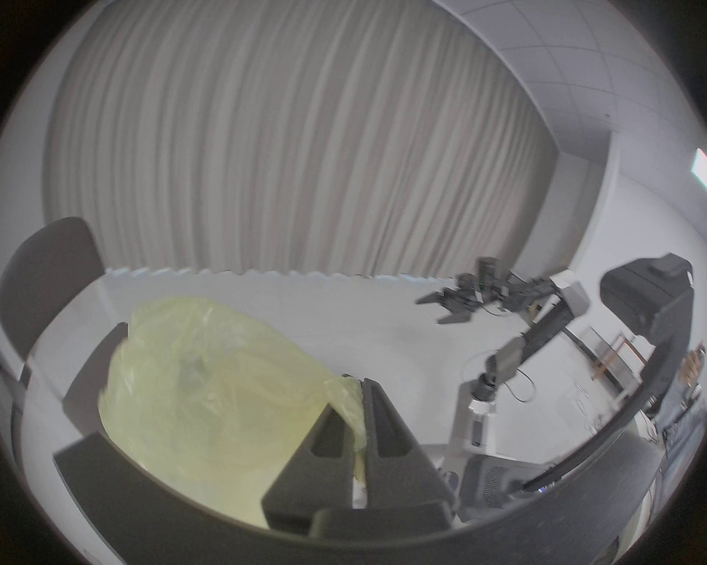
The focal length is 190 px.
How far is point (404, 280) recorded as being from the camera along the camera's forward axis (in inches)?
86.20

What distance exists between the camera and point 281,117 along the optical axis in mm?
977

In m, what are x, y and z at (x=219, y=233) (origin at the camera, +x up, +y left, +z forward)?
(0.386, 1.029, 1.244)

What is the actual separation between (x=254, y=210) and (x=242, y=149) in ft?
1.50

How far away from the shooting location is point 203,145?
88.1cm

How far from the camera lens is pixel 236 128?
925 millimetres

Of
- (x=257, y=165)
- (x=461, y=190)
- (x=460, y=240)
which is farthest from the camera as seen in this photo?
(x=460, y=240)

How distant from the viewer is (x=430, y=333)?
1.46 m

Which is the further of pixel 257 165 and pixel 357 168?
pixel 357 168

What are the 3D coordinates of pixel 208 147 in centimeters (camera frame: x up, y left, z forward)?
(93.0, 99.6, 91.6)

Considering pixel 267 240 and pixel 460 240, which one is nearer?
pixel 267 240

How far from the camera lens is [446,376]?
1.13 m

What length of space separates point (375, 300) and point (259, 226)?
115.5 cm

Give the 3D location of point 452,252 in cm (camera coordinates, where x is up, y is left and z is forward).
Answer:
(37.6, -120.3, 215.0)

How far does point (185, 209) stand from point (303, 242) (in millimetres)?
986

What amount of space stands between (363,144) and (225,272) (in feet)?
5.05

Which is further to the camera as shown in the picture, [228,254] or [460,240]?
[460,240]

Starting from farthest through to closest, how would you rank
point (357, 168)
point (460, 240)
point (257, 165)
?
point (460, 240)
point (357, 168)
point (257, 165)

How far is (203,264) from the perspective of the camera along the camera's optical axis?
131.2cm

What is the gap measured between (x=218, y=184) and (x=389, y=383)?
1.70 meters

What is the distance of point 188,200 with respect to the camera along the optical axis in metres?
1.01

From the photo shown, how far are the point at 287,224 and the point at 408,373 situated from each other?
1.40m

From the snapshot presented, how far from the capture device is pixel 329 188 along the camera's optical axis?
1.34 metres
